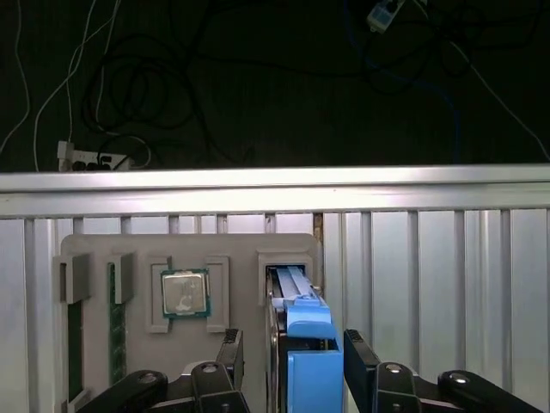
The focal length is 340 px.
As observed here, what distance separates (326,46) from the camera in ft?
3.630

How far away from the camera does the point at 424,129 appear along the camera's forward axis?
1120mm

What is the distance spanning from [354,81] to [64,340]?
42.83 inches

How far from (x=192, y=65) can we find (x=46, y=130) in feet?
1.734

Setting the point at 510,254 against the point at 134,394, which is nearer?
the point at 134,394

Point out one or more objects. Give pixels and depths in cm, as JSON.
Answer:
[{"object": "fixture tray", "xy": [233, 259], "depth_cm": 27.4}, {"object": "processor chip", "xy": [185, 295], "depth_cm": 26.1}, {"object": "disk", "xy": [308, 323], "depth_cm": 13.2}, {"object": "table", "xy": [430, 285], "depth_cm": 28.6}]

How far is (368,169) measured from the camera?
0.284m

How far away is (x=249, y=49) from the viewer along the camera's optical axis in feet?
3.616

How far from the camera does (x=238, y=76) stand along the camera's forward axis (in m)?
1.104

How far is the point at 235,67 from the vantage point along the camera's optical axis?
110.4 centimetres

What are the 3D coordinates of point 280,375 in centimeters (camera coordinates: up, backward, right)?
(-6.1, -12.6, 0.2)

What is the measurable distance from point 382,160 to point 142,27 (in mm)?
903

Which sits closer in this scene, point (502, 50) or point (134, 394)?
point (134, 394)

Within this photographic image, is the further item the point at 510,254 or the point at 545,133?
the point at 545,133

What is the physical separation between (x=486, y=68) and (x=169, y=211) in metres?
1.250

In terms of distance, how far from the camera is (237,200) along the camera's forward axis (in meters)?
0.283

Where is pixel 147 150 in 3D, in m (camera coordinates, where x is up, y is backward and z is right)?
(0.199, -1.108, -0.417)

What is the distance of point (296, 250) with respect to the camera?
0.272 m
